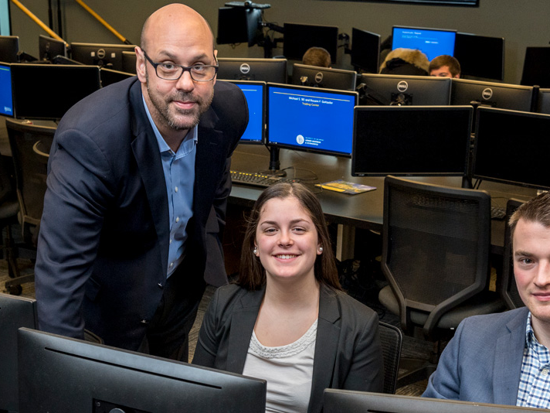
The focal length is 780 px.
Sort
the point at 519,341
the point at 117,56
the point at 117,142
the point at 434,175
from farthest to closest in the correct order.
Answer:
1. the point at 117,56
2. the point at 434,175
3. the point at 117,142
4. the point at 519,341

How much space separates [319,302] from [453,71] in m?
3.58

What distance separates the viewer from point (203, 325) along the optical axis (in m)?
1.95

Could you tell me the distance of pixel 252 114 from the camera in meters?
4.01

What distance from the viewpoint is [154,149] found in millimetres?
1903

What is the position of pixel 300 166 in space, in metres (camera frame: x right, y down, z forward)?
(0.14, -0.21, 4.16)

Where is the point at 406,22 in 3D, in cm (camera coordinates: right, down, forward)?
(133, -186, 781)

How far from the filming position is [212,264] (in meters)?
2.26

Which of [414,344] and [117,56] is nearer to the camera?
[414,344]

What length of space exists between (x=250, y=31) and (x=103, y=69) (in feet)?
12.9

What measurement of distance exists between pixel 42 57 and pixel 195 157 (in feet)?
17.7

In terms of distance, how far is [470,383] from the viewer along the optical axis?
1536mm

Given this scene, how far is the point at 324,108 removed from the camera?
377 cm

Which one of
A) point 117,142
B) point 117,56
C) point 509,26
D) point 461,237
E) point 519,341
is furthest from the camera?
point 509,26

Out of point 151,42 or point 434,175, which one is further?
point 434,175

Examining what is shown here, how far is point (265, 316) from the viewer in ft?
6.33

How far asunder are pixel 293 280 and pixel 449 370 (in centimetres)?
45

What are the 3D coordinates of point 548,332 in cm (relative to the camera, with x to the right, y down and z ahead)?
(52, 24, 146)

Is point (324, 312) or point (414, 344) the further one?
point (414, 344)

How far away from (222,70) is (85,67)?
79 centimetres

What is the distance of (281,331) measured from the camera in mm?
1899

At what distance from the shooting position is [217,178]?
7.13 ft

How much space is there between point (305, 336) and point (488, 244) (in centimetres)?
110
